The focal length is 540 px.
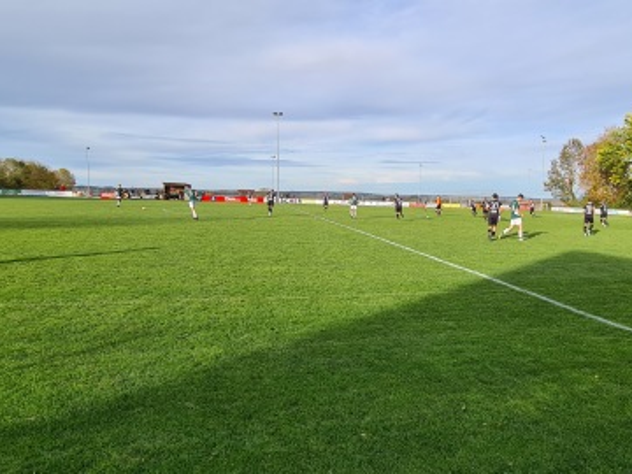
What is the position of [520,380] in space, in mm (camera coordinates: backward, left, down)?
(-4649, -1819, 1275)

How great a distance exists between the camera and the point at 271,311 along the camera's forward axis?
24.9 ft

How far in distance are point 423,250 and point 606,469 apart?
1314 centimetres

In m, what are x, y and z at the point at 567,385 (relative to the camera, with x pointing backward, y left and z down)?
(-4.50, -2.19, 1.29)

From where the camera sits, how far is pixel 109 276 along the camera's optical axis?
415 inches

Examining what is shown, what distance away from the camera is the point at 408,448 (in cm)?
346

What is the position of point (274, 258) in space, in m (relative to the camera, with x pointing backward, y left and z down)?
(-13.52, 0.96, 0.54)

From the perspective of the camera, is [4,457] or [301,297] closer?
[4,457]

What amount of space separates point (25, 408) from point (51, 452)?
0.85 metres

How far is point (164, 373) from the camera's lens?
16.4ft

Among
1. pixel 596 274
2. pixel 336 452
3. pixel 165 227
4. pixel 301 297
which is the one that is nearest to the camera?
pixel 336 452

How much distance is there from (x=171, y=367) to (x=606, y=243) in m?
18.5

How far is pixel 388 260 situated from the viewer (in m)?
13.4

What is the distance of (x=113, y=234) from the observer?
19905mm

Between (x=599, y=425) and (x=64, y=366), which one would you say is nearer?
(x=599, y=425)

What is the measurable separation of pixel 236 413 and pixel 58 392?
1508 millimetres

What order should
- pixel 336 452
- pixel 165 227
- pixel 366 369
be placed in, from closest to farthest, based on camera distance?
pixel 336 452 < pixel 366 369 < pixel 165 227

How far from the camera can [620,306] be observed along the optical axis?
305 inches

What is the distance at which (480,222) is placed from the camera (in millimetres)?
35353

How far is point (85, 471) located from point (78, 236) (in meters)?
16.8

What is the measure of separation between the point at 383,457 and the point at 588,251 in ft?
48.5

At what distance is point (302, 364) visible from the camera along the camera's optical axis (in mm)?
5212

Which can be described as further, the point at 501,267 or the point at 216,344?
the point at 501,267
